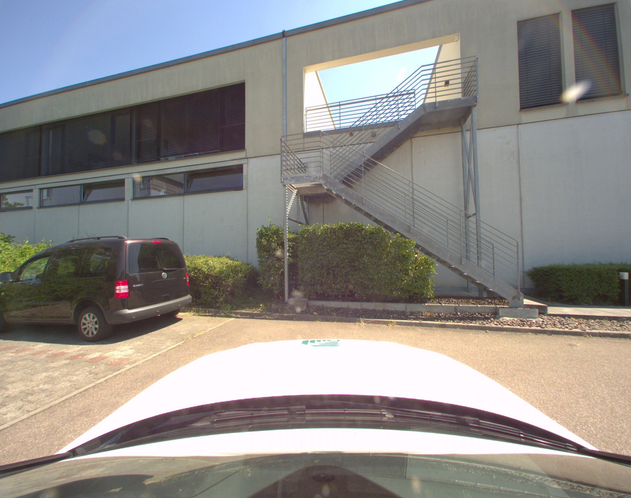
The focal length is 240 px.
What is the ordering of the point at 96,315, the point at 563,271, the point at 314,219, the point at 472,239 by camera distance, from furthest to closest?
the point at 314,219 > the point at 472,239 > the point at 563,271 > the point at 96,315

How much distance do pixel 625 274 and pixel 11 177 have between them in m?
24.4

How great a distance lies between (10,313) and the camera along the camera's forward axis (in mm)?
4988

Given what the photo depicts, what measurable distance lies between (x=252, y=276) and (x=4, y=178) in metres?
15.9

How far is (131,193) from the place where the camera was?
34.2ft

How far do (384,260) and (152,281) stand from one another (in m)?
4.78

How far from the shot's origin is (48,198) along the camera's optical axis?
1222 centimetres

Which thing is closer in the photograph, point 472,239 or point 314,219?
point 472,239

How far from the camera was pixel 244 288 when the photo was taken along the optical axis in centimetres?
668

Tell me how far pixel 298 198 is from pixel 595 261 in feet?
26.9

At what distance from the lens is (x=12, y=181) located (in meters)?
12.8

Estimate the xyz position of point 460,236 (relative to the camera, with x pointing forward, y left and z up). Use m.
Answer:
(6.28, -3.81, 0.33)

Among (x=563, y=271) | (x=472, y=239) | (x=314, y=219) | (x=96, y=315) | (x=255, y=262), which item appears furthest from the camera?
(x=255, y=262)

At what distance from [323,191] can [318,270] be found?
91.5 inches

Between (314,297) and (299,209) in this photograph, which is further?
(299,209)

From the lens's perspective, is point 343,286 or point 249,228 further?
point 249,228

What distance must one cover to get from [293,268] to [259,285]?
1.52 metres

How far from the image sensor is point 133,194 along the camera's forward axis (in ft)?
34.5

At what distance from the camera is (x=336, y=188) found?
5.87m

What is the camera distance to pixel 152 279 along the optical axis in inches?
183

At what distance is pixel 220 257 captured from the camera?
787 centimetres

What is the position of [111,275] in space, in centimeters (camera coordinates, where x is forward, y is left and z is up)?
(432, 365, -46)

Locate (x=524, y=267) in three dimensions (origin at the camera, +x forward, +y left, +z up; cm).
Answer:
(675, -592, -51)
